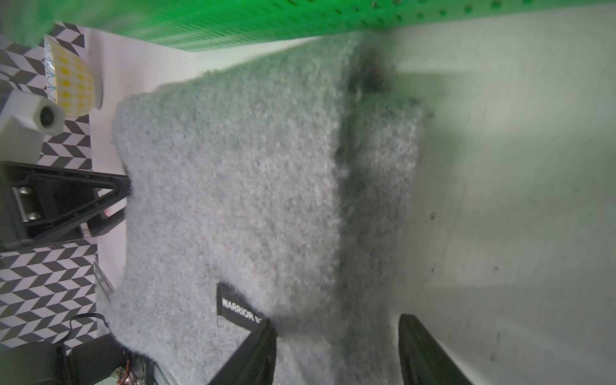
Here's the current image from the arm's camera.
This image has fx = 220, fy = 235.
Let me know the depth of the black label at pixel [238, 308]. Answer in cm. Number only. 11.0
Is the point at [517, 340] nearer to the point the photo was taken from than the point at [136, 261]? Yes
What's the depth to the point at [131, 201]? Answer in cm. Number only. 21.6
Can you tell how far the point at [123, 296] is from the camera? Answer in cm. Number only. 21.6
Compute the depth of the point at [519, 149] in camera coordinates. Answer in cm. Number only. 7.6
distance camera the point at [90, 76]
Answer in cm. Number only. 36.5
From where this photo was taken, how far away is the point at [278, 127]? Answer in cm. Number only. 8.0
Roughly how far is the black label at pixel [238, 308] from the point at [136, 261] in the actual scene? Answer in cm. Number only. 15.4
